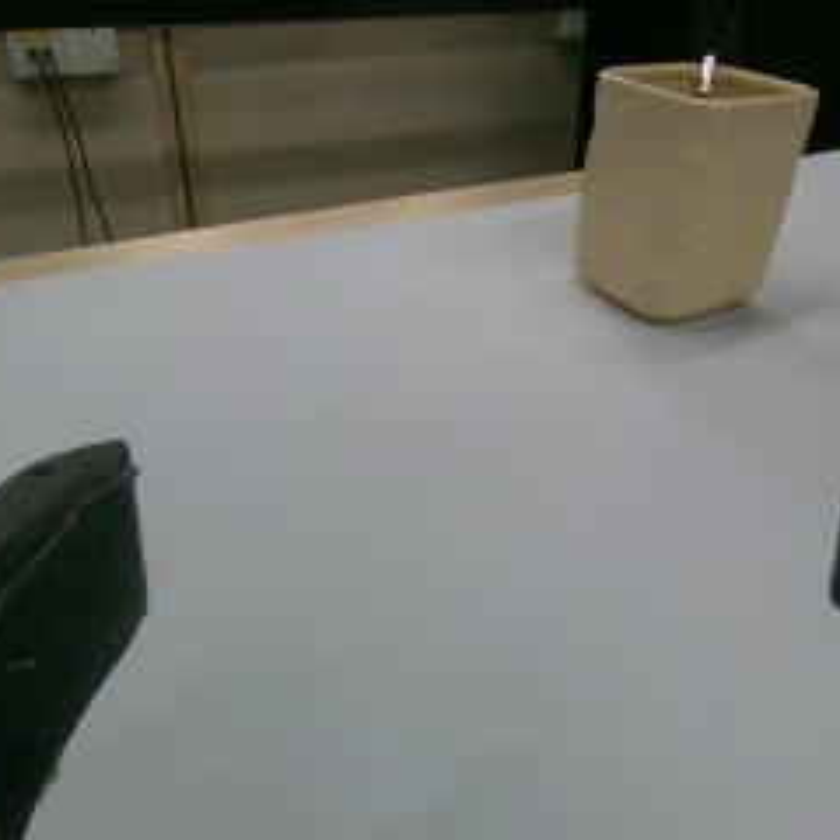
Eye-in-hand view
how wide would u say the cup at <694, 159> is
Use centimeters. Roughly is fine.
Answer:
about 10 cm
